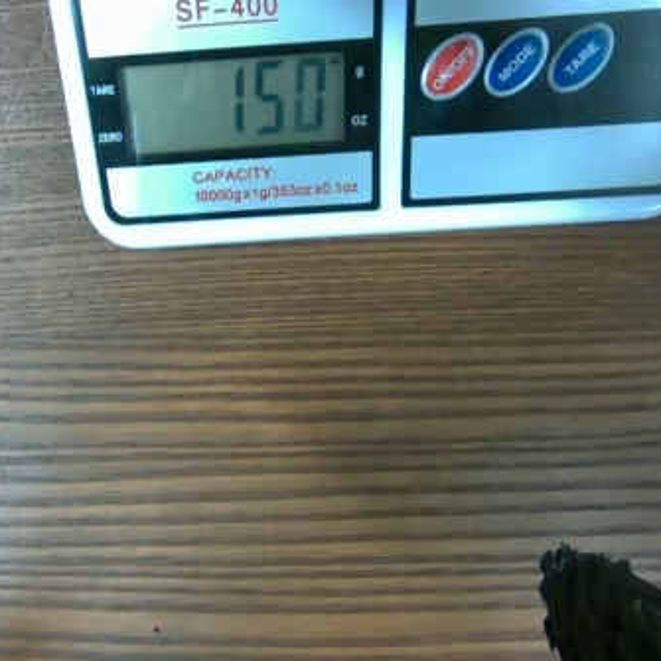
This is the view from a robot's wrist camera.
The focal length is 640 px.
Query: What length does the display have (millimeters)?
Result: 50 mm.
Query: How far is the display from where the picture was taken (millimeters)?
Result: 149 mm.
